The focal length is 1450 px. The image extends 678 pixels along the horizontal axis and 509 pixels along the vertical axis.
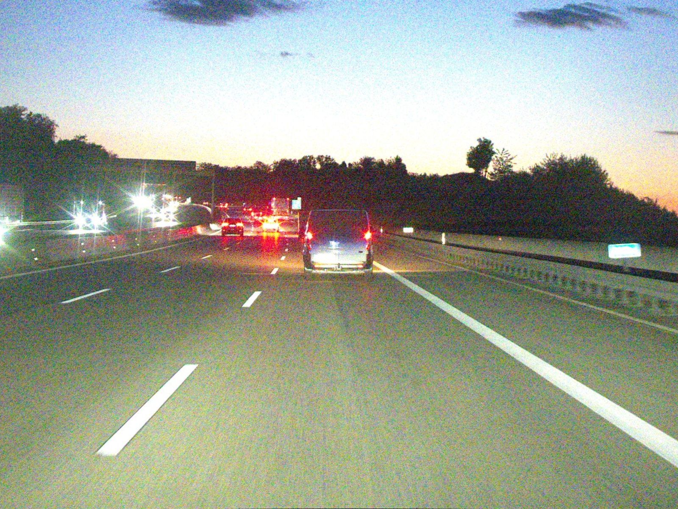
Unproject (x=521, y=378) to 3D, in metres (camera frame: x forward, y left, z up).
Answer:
(14.86, -1.87, -1.27)

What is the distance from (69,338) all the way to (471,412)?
8.41 m

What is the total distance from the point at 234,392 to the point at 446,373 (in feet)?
9.25

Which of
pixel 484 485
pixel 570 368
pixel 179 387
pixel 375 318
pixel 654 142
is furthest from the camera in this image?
pixel 654 142

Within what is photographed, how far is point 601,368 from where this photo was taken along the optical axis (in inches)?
631

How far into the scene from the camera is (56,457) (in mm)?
9600

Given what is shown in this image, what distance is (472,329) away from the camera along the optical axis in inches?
858

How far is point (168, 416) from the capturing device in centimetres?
1166

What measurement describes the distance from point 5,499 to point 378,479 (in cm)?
221

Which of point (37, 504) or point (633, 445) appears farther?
point (633, 445)

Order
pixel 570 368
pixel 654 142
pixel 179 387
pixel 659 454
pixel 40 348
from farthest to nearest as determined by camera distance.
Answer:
pixel 654 142 → pixel 40 348 → pixel 570 368 → pixel 179 387 → pixel 659 454

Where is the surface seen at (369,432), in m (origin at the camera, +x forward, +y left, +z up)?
(10.87, -0.23, -1.33)

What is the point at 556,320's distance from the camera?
24056mm

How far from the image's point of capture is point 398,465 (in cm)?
939

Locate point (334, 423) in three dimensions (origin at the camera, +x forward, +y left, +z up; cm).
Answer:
(1146, 4, -132)

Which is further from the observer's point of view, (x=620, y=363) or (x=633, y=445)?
(x=620, y=363)

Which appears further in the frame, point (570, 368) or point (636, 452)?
point (570, 368)

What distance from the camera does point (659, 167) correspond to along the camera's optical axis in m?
29.3

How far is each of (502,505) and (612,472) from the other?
1409mm

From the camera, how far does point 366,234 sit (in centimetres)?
3892

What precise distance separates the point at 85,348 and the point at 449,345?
4646 millimetres

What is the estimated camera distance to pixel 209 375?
14855mm

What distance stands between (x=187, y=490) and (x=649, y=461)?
320 centimetres
